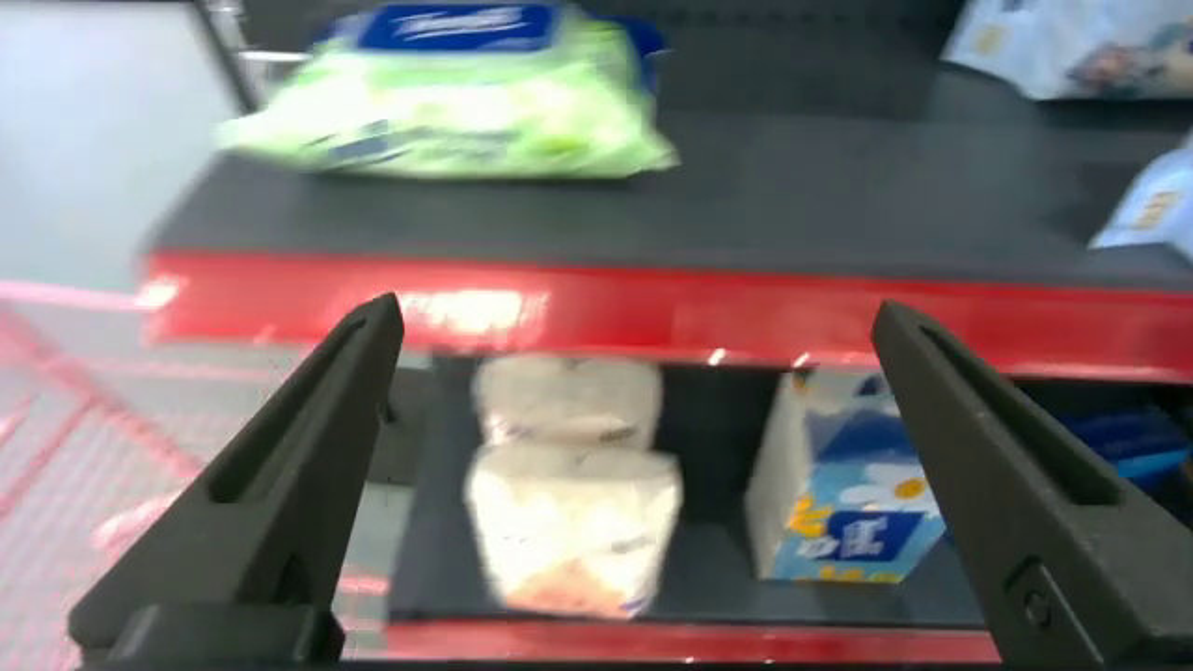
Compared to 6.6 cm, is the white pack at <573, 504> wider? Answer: Yes
